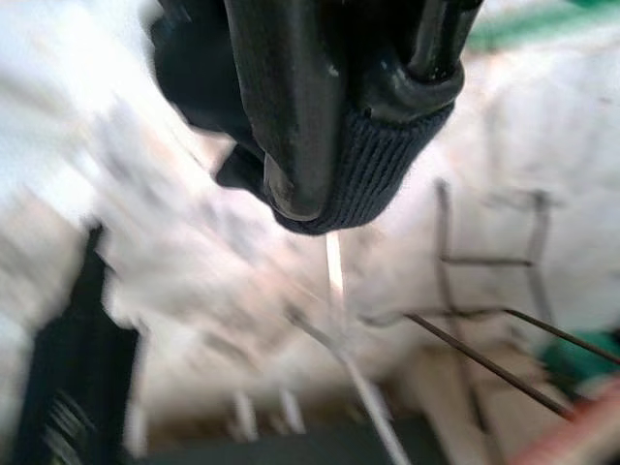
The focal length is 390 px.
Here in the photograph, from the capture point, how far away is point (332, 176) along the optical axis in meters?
0.07

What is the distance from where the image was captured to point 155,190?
0.90 metres

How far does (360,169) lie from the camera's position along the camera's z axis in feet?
0.22

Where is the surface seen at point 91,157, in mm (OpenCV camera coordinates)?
(-461, -178, 814)

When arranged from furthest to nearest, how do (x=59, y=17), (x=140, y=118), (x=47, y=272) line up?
1. (x=47, y=272)
2. (x=140, y=118)
3. (x=59, y=17)

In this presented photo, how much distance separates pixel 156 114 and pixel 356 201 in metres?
0.83

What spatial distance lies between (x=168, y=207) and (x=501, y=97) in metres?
0.89

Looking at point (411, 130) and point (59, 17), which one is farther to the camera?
point (59, 17)

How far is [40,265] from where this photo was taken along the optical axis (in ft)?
3.08

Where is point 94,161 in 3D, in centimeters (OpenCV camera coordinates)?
(-45.9, -17.1, 82.1)

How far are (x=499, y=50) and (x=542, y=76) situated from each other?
0.17 meters

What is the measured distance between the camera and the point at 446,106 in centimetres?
6.6

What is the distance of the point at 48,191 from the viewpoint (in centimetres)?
83.6

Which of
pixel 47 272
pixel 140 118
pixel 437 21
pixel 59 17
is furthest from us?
pixel 47 272

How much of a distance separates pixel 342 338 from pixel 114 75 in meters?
0.76

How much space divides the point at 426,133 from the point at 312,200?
0.96 inches

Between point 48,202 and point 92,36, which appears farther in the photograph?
point 48,202

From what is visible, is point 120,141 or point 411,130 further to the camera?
point 120,141

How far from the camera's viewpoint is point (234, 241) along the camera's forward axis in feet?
3.43

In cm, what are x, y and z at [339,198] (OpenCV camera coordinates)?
(0.6, -0.8, 7.6)

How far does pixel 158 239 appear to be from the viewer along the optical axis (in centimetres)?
97.7

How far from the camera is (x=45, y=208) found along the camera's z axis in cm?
85.6
